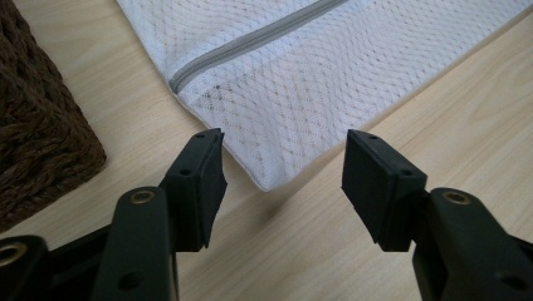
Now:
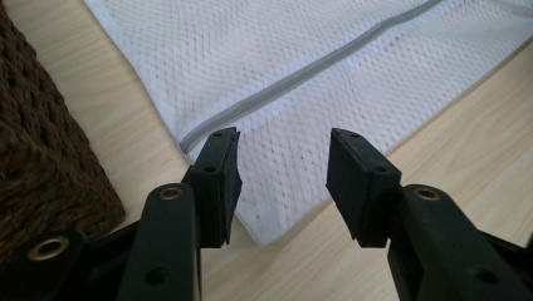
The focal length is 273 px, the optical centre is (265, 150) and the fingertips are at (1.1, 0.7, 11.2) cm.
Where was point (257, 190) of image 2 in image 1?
[259, 131]
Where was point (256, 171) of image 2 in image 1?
[258, 112]
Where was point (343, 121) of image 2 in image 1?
[356, 63]
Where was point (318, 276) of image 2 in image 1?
[328, 229]
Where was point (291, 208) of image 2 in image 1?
[297, 154]
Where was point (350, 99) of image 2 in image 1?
[363, 40]
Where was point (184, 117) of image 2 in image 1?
[174, 53]
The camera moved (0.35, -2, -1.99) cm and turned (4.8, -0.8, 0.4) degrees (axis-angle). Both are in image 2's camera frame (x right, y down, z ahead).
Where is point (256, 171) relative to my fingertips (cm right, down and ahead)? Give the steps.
In image 1: (258, 112)
Lens distortion: small
Without the rotation = (258, 112) rotated by (-4.8, 0.8, -0.4) degrees = (262, 135)
Disparity in y = 135 - 171 = -36 px
Pixels from centre = 135 - 150 = -15 px
Depth = (focal length * move down - pixels from centre * move ahead) / disparity = (273 * (-2) - (-15) * (-1.99)) / (-36) = (-546 - 29.85) / (-36) = -575.85 / (-36) = 16.0 cm
Right of the camera = (x - centre x) * depth / focal length = (256 - 265) * 16.0 / 273 = -0.5 cm
Down from the camera = (y - centre y) * depth / focal length = (171 - 150) * 16.0 / 273 = 1.2 cm
From the fingertips = (right, down, depth) - fingertips = (-0.5, 1.2, 16.0) - (1.1, 0.7, 11.2) = (-1.6, 0.5, 4.8) cm
Is that point where the fingertips would close? no
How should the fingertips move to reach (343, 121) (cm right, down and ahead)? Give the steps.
In image 1: (356, 63)
Lens distortion: small
Without the rotation = (356, 63) rotated by (-4.8, 0.8, -0.4) degrees = (358, 87)
Disparity in y = 87 - 121 = -34 px
Pixels from centre = 87 - 150 = -63 px
Depth = (focal length * move down - pixels from centre * move ahead) / disparity = (273 * (-2) - (-63) * (-1.99)) / (-34) = (-546 - 125.37) / (-34) = -671.37 / (-34) = 19.7 cm
Right of the camera = (x - centre x) * depth / focal length = (343 - 265) * 19.7 / 273 = 5.6 cm
Down from the camera = (y - centre y) * depth / focal length = (121 - 150) * 19.7 / 273 = -2.1 cm
From the fingertips = (right, down, depth) - fingertips = (5.6, -2.1, 19.7) - (1.1, 0.7, 11.2) = (4.5, -2.8, 8.5) cm
Is that point where the fingertips would close? no
